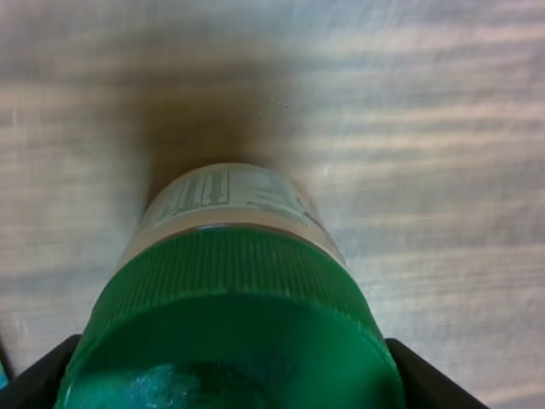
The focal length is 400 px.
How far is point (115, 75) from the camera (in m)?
0.131
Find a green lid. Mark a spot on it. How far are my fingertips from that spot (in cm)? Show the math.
Where the fingertips would meet: at (245, 358), depth ≈ 9.5 cm
Green lid: at (232, 348), depth ≈ 7.1 cm
Ahead = object depth − fingertip depth = 7.1 − 9.5 = -2.4 cm
Right of the fingertips ≈ -0.2 cm
Down from the fingertips ≈ -1.0 cm
Total distance = √(ahead² + right² + down²) = √((-2.4)² + (-0.2)² + (-1.0)²) = 2.6 cm
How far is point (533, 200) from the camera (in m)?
0.152
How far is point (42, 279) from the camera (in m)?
0.155
